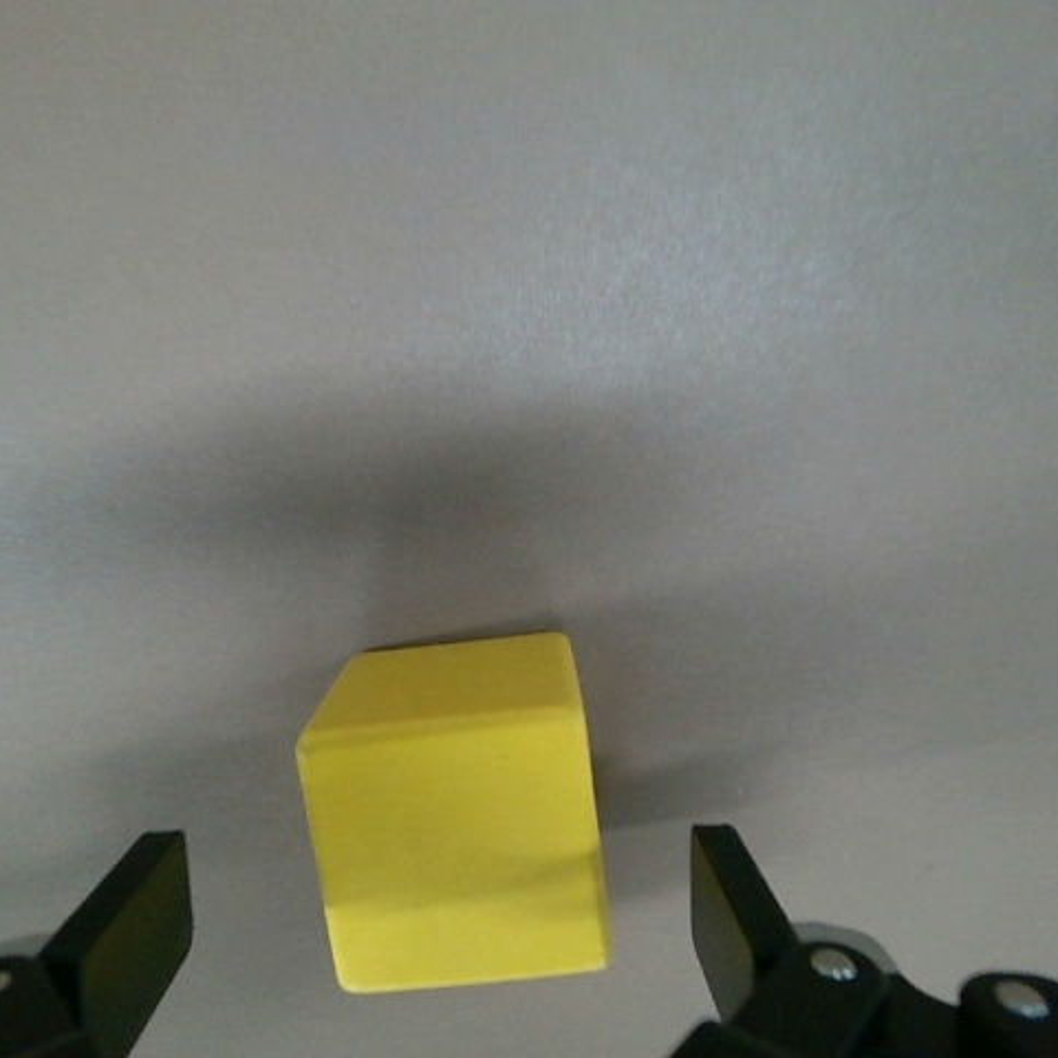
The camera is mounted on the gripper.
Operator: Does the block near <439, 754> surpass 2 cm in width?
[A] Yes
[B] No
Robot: A
